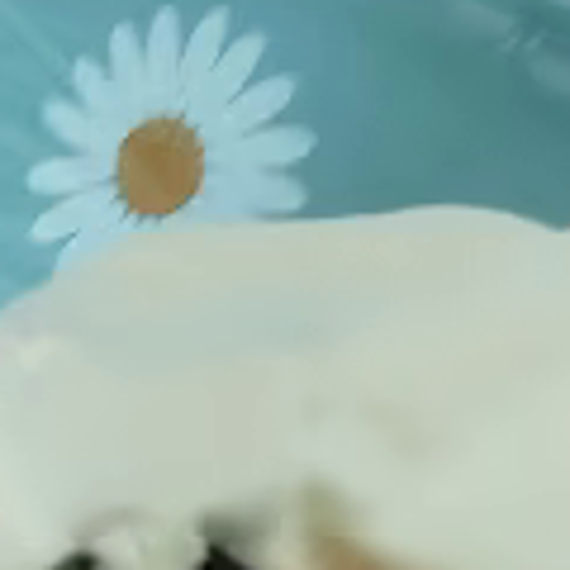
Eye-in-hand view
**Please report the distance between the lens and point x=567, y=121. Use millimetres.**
370 mm

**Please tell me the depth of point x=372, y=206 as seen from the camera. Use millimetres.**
390 mm

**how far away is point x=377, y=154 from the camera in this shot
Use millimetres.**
392 mm

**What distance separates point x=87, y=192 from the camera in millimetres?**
441 mm

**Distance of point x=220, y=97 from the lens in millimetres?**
424 mm

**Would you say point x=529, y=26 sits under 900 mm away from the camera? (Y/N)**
Y

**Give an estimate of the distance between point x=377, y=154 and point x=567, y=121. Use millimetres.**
62 mm

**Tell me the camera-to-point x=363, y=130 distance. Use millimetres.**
395 mm

